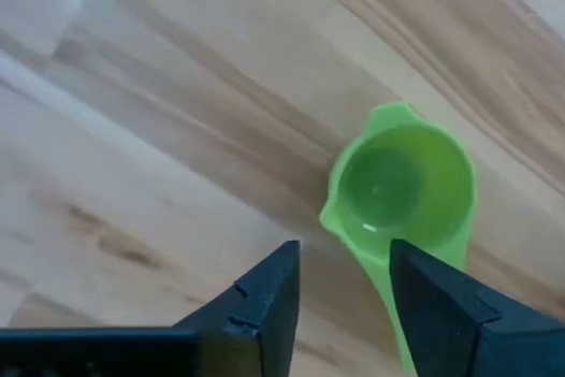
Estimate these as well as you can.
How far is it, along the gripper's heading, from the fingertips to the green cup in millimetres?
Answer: Roughly 77 mm.
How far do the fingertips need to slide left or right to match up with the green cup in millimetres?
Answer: Right: 34 mm.
